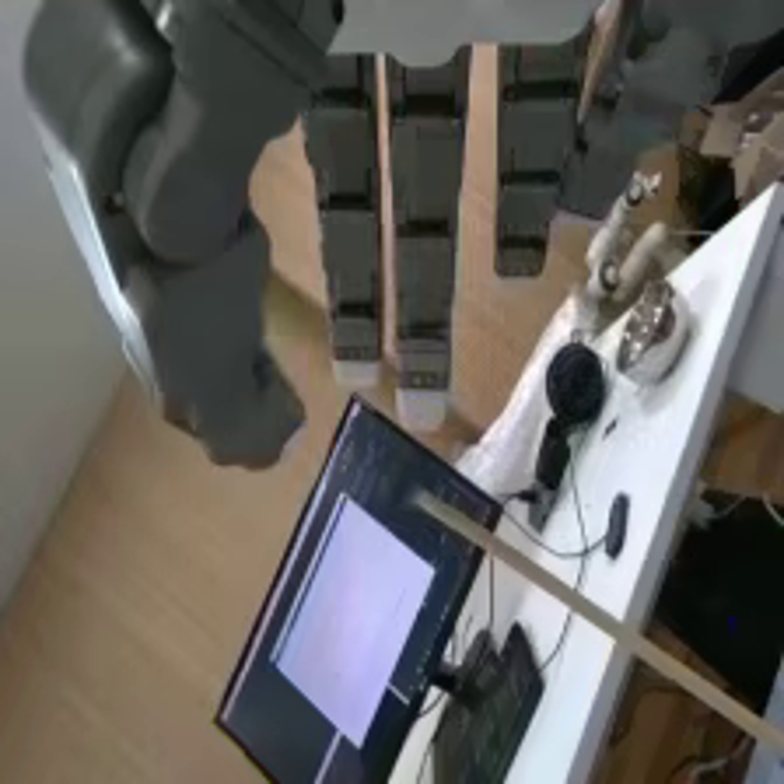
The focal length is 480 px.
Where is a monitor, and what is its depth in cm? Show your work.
Pixel: (355, 624)
Edges: (277, 572), (447, 645)
Size in the image = sqrt((447 - 277)^2 + (645 - 572)^2) = 185 px
Real size: about 33.1 cm
Depth = focal length * real size / size in the image = 480 * 33.1 / 185 = 85.9 cm
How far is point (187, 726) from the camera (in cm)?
241.1
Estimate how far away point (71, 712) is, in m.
2.432
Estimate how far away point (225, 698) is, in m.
0.896
